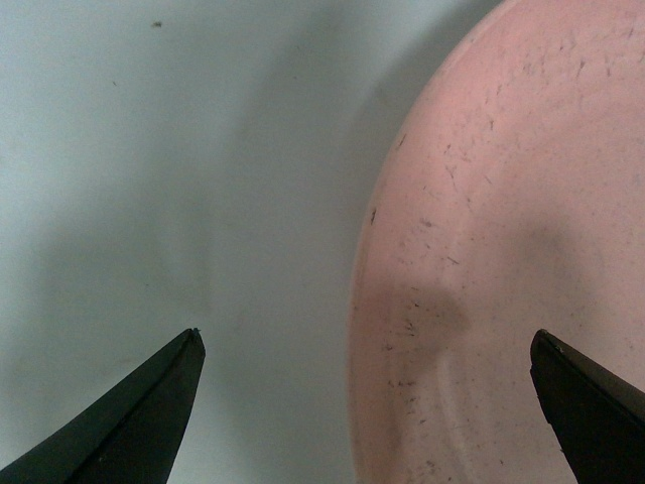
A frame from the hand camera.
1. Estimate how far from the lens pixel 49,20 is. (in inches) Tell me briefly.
Pixel 49,20 has a depth from the camera of 4 inches.
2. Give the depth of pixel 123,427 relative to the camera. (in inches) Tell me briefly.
The image puts pixel 123,427 at a depth of 3 inches.
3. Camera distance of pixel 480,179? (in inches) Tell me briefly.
The distance from the camera to pixel 480,179 is 5 inches.
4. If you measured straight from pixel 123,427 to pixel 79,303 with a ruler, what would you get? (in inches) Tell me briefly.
Pixel 123,427 and pixel 79,303 are 2 inches apart.
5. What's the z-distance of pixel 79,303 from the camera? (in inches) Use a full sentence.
In this image, the depth of pixel 79,303 is roughly 4 inches.
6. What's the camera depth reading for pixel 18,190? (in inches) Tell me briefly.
The z-distance from the camera to pixel 18,190 is 4 inches.
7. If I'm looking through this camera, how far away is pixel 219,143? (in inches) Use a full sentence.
Relative to the camera, pixel 219,143 sits at a depth of 5 inches.
